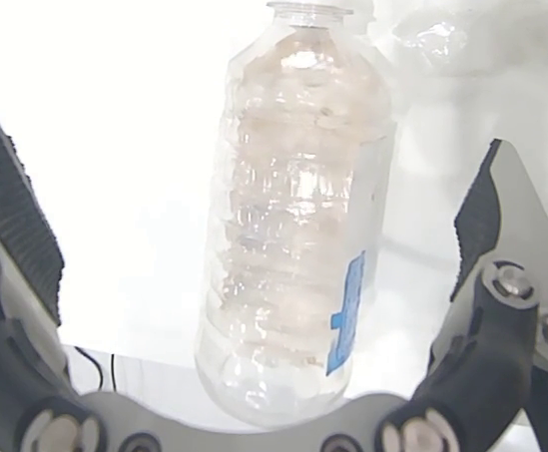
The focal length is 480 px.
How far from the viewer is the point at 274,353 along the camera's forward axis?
23.5cm

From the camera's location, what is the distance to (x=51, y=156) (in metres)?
0.25

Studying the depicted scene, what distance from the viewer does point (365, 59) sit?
19.1 centimetres

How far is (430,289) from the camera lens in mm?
227

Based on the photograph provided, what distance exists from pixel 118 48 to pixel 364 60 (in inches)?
4.67

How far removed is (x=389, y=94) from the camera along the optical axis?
19.8cm

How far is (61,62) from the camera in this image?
0.23 m

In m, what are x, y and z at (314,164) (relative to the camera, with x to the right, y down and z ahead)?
(0.018, -0.026, 0.207)

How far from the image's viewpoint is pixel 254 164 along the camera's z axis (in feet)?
0.70

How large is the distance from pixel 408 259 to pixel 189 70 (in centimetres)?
13.2

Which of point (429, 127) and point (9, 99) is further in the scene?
point (9, 99)

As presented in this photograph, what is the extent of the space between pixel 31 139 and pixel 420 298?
21.6 centimetres

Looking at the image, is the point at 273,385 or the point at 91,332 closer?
the point at 273,385

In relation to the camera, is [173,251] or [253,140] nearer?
[253,140]

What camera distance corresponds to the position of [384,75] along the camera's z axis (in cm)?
19.7

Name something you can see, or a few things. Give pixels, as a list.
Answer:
- clear water bottle (299, 201)

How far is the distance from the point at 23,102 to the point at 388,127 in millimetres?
192

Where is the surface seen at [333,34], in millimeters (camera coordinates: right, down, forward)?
(26, -79, 190)
